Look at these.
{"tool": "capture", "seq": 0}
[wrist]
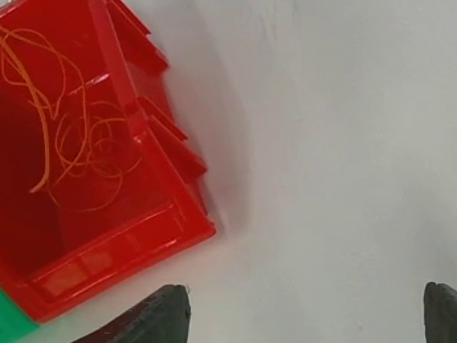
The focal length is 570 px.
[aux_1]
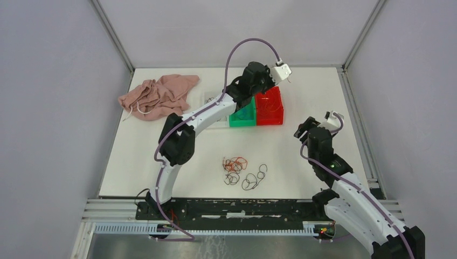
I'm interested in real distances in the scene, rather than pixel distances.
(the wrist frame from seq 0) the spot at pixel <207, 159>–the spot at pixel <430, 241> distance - 15.0 centimeters.
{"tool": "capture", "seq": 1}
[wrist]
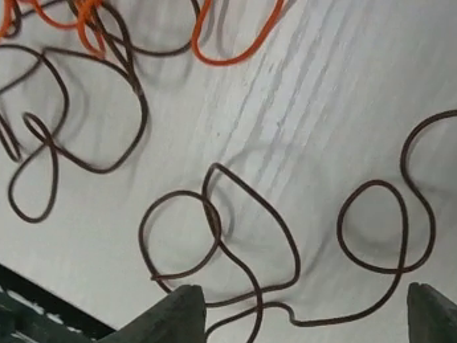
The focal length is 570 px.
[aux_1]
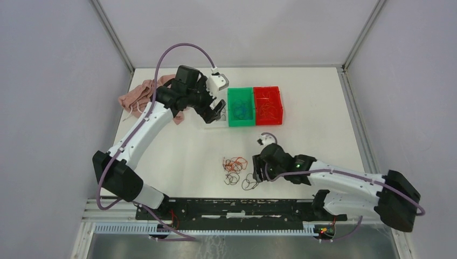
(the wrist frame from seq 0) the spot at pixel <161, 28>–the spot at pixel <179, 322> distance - 32.5 centimeters.
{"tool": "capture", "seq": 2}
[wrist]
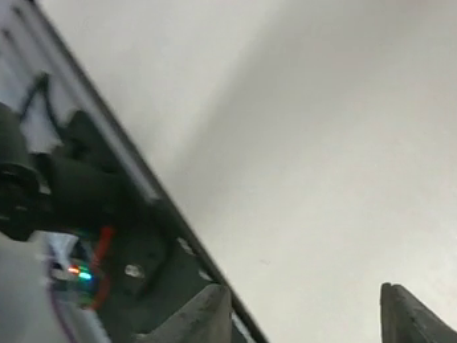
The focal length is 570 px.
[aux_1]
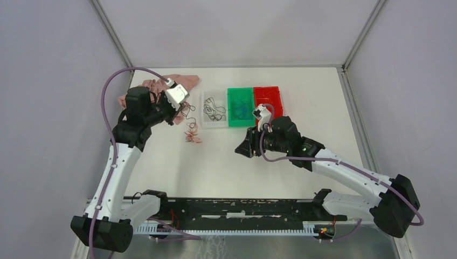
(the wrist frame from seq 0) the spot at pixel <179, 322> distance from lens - 13.8 centimeters.
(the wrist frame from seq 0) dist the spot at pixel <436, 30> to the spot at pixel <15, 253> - 27.4 centimeters.
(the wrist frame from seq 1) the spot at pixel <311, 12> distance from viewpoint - 17.6 centimeters.
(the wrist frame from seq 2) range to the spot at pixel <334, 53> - 37.9 centimeters.
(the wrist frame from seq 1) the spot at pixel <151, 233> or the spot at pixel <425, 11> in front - The spot at pixel <425, 11>.
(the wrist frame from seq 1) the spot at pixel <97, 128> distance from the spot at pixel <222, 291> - 7.4 centimeters.
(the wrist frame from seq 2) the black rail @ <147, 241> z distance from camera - 46.0 centimeters.
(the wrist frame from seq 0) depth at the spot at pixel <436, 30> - 33.2 centimeters.
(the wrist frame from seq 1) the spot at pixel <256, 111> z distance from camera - 19.1 centimeters.
